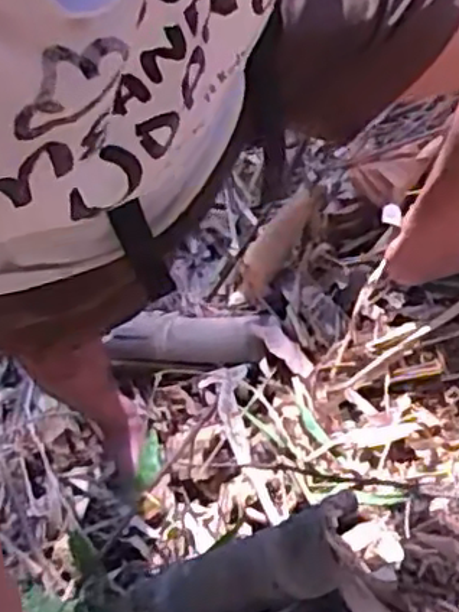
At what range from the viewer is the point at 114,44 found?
295mm

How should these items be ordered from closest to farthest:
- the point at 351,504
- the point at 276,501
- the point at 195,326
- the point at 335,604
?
the point at 351,504 → the point at 335,604 → the point at 276,501 → the point at 195,326

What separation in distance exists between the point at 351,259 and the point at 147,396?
1.329 ft

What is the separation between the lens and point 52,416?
4.472 feet

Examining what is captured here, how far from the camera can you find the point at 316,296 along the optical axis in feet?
4.051

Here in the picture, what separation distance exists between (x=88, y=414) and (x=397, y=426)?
1.788 feet

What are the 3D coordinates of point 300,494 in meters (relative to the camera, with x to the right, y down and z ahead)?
(0.084, 0.221, 0.983)

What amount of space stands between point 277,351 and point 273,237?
165mm

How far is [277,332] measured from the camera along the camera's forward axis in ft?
4.023

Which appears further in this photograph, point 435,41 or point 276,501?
point 276,501

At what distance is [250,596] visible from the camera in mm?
829

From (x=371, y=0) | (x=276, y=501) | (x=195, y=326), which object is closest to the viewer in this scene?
(x=371, y=0)

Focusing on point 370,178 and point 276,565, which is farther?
point 370,178

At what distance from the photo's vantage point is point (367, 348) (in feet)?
3.572

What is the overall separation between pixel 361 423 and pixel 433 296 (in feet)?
0.621

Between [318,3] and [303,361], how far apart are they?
2.139ft

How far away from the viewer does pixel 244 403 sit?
1.188 m

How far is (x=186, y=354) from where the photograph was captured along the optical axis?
1307 mm

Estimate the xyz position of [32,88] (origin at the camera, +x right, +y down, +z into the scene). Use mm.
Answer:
(-64, -71, 275)

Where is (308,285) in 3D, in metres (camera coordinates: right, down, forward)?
(0.118, -0.031, 1.241)

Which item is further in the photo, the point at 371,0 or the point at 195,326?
the point at 195,326

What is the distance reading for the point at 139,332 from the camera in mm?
1341
